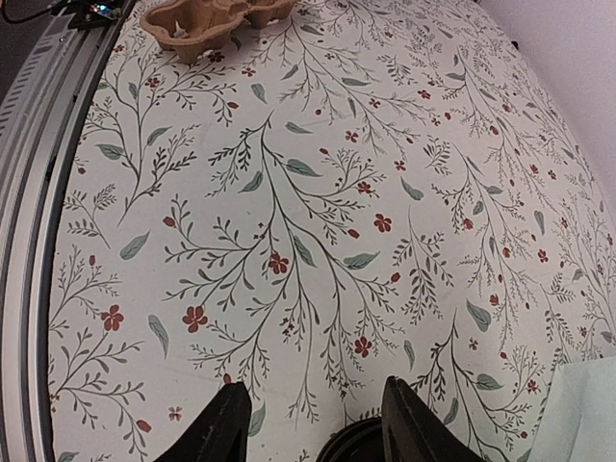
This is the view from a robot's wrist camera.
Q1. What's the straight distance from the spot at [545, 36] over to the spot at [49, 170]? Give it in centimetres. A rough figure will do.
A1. roughly 82 centimetres

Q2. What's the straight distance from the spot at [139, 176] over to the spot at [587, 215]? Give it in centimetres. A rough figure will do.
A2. roughly 55 centimetres

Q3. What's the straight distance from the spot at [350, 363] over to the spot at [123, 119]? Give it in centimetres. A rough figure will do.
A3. roughly 29 centimetres

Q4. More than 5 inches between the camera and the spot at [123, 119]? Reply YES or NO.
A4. YES

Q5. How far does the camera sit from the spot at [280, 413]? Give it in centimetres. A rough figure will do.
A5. roughly 20 centimetres

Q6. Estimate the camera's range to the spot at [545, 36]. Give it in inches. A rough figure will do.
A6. roughly 18 inches

